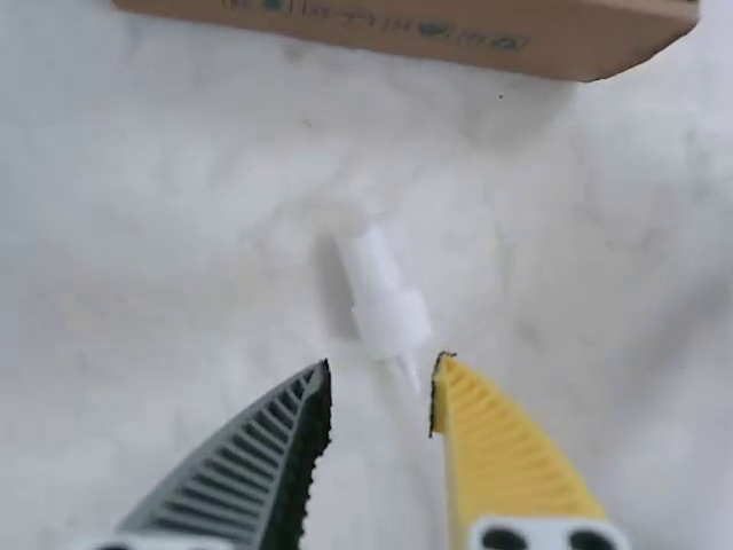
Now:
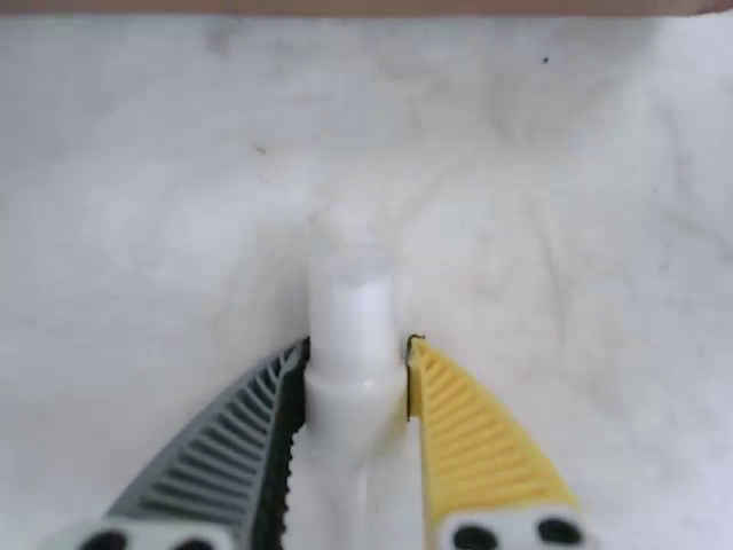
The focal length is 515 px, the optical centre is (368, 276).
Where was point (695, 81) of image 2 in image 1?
[599, 126]
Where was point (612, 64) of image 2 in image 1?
[543, 106]
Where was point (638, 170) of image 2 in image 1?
[557, 182]
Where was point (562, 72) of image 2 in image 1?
[509, 107]
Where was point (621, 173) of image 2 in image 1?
[545, 183]
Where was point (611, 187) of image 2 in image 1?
[537, 192]
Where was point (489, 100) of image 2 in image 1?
[457, 119]
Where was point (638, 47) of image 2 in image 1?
[561, 97]
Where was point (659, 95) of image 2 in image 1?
[574, 132]
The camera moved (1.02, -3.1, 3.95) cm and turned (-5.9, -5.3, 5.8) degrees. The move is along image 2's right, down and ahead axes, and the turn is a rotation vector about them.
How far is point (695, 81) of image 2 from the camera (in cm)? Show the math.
In image 1: (599, 126)
Lens distortion: small
Without the rotation = (599, 126) rotated by (5.9, 5.3, -5.8) degrees = (649, 30)
Disparity in y = 30 − 81 = -51 px
Pixels from centre = 30 − 276 = -246 px
Depth = (focal length × move down − pixels from centre × move ahead) ÷ disparity = (515 × (-3.1) − (-246) × 3.95) ÷ (-51) = (-1596.5 − (-971.7)) ÷ (-51) = -624.8 ÷ (-51) = 12.3 cm
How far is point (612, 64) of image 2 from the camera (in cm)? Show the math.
In image 1: (543, 106)
Lens distortion: small
Without the rotation = (543, 106) rotated by (5.9, 5.3, -5.8) degrees = (584, 16)
Disparity in y = 16 − 64 = -48 px
Pixels from centre = 16 − 276 = -260 px
Depth = (focal length × move down − pixels from centre × move ahead) ÷ disparity = (515 × (-3.1) − (-260) × 3.95) ÷ (-48) = (-1596.5 − (-1027)) ÷ (-48) = -569.5 ÷ (-48) = 11.9 cm
